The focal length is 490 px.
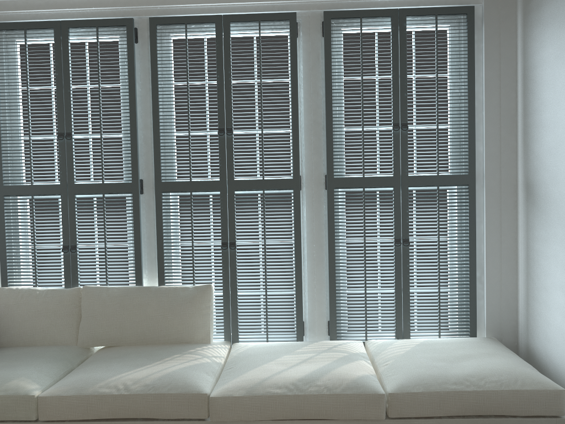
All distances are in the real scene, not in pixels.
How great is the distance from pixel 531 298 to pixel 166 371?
1981 millimetres

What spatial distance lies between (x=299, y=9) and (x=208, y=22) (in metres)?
0.54

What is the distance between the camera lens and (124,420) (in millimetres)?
2214

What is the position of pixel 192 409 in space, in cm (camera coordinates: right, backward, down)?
(-40, -218, 88)

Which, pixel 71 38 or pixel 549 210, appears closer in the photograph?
pixel 549 210

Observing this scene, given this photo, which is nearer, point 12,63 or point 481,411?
point 481,411

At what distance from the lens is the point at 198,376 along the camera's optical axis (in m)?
2.32

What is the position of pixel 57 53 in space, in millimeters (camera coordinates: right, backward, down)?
(-1327, -2888, -933)

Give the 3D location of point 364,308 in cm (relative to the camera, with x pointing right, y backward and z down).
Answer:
(49, -290, 57)

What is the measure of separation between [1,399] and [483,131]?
9.36ft

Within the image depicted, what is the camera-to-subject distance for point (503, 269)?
9.44 feet

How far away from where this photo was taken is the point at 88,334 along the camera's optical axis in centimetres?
280

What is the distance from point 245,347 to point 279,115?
1.34 meters

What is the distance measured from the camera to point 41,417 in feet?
7.22

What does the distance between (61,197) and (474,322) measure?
256 centimetres

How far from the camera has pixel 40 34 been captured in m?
2.96

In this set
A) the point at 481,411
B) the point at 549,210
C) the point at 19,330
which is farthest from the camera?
the point at 19,330

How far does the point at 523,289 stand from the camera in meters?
2.78

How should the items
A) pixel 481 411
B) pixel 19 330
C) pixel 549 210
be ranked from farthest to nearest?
pixel 19 330, pixel 549 210, pixel 481 411

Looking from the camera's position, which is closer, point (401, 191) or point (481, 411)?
point (481, 411)

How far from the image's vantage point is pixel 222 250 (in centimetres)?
291

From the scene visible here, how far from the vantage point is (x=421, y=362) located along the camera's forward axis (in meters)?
2.42

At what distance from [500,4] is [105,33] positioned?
7.62ft
